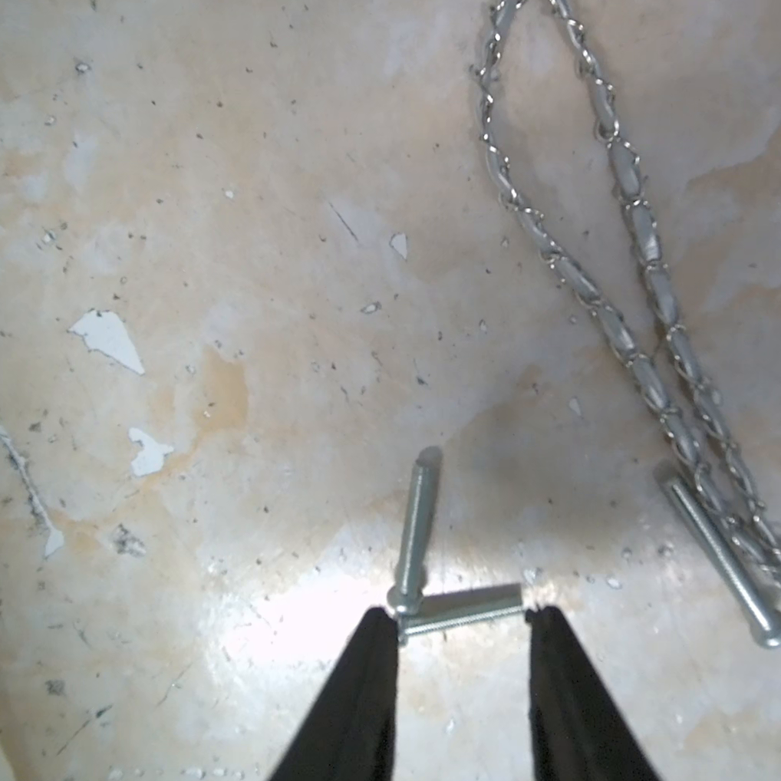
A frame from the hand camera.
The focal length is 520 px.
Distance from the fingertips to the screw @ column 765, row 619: eighty millimetres.
